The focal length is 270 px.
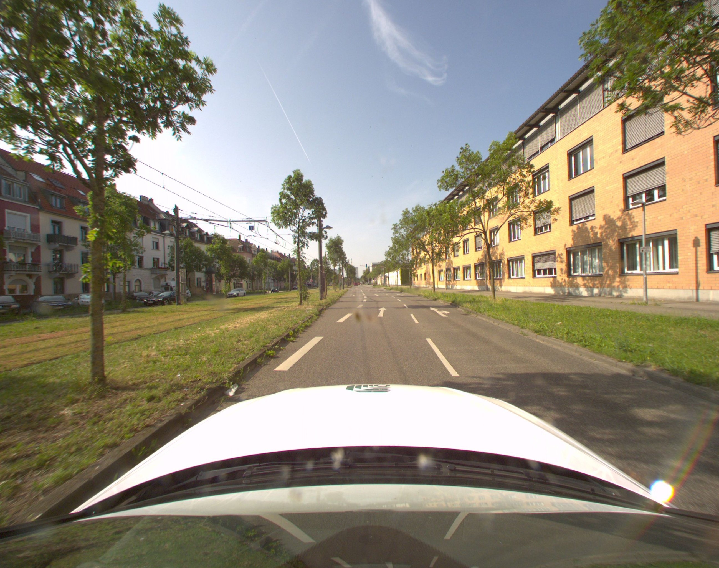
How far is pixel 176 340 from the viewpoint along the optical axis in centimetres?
721

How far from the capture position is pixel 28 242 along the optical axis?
28.1 meters

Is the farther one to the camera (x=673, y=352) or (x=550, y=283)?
(x=550, y=283)

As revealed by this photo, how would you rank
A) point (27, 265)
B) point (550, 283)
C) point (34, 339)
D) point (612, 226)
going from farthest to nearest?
point (27, 265)
point (550, 283)
point (612, 226)
point (34, 339)

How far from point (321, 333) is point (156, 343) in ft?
14.2

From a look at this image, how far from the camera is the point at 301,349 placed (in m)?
6.37

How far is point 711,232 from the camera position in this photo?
11.5 meters

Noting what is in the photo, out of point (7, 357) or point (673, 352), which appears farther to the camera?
point (7, 357)

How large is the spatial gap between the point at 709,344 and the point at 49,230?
1992 inches

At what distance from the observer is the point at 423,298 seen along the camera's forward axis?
1066 inches

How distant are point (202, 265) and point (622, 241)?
4811cm

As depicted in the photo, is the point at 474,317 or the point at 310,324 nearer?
the point at 310,324

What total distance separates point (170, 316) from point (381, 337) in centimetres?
1286

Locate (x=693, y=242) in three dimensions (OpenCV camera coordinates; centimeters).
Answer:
(1464, -176, 1196)

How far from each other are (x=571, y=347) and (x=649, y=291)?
12.7 m

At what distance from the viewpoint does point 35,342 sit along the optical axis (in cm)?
821

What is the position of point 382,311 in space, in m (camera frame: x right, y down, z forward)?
(1.00, 1.59, 14.94)

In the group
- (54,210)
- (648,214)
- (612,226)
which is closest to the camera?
(648,214)

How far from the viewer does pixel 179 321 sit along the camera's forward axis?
12.4 m

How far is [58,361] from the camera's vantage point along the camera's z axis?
555cm

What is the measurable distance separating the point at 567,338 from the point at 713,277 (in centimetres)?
1107

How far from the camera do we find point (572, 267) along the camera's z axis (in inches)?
750

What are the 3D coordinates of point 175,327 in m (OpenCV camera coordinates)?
(-7.19, 1.70, 10.21)
